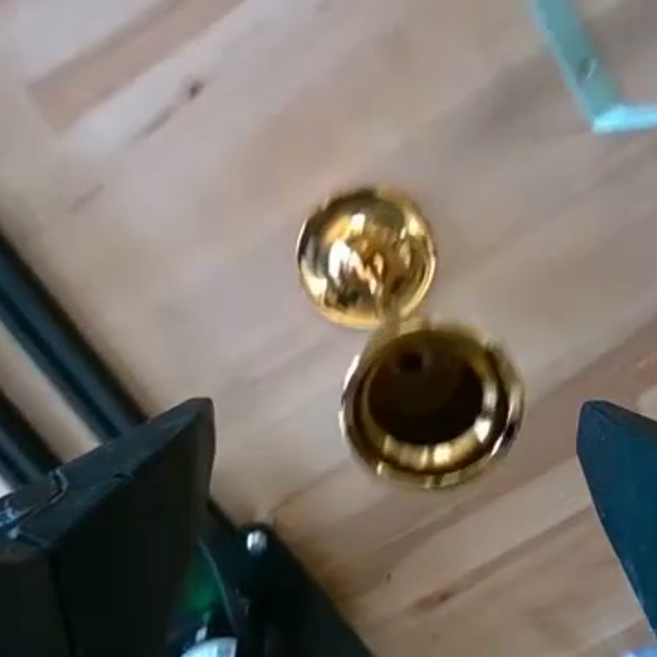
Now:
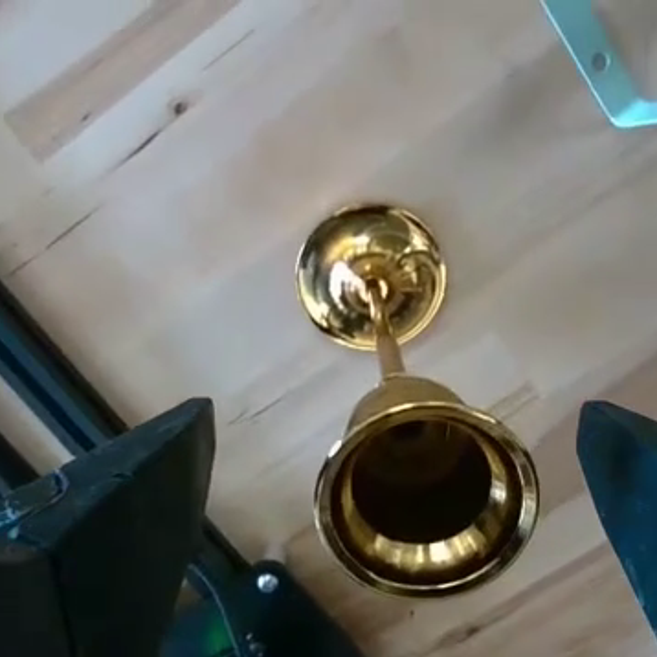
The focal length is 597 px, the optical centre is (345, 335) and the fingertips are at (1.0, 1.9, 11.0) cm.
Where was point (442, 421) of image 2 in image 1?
[442, 351]
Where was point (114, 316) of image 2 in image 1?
[123, 286]
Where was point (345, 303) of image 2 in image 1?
[342, 280]
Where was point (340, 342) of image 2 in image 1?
[334, 319]
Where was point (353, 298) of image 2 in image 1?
[350, 275]
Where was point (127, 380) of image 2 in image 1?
[132, 346]
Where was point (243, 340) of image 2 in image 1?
[243, 313]
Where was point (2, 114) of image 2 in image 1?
[25, 84]
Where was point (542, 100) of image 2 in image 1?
[529, 101]
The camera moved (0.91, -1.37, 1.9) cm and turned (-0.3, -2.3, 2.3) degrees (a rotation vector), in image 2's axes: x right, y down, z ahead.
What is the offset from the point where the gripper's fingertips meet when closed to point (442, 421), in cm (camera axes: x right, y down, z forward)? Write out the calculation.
In image 1: (442, 351)
Lens distortion: small
Corrected for the turn = (442, 351) rotated by (0.3, 2.3, -2.3) degrees = (467, 344)
Disparity in y = 344 - 421 = -77 px
Pixels from centre = 344 - 335 = 9 px
Depth = (focal length × move down - pixels from centre × move ahead) / disparity = (597 × (-1.37) - 9 × 1.9) / (-77) = (-817.89 - 17.1) / (-77) = -834.99 / (-77) = 10.8 cm
Right of the camera = (x - centre x) × depth / focal length = (442 - 345) × 10.8 / 597 = 1.8 cm
Down from the camera = (y - centre y) × depth / focal length = (421 - 335) × 10.8 / 597 = 1.6 cm
Offset = (right, down, depth) - fingertips = (1.8, 1.6, 10.8) - (1.0, 1.9, 11.0) = (0.8, -0.3, -0.2) cm
If I closed now, would that point be between the fingertips? yes
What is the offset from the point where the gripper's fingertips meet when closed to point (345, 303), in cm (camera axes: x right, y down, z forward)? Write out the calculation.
In image 1: (342, 280)
Lens distortion: small
Corrected for the turn = (342, 280) rotated by (0.3, 2.3, -2.3) degrees = (364, 277)
Disparity in y = 277 - 303 = -26 px
Pixels from centre = 277 - 335 = -58 px
Depth = (focal length × move down - pixels from centre × move ahead) / disparity = (597 × (-1.37) - (-58) × 1.9) / (-26) = (-817.89 - (-110.2)) / (-26) = -707.69 / (-26) = 27.2 cm
Right of the camera = (x - centre x) × depth / focal length = (345 - 345) × 27.2 / 597 = 0.0 cm
Down from the camera = (y - centre y) × depth / focal length = (303 - 335) × 27.2 / 597 = -1.5 cm
Offset = (right, down, depth) - fingertips = (0.0, -1.5, 27.2) - (1.0, 1.9, 11.0) = (-1.0, -3.4, 16.2) cm
If I closed now, would that point be between the fingertips? no
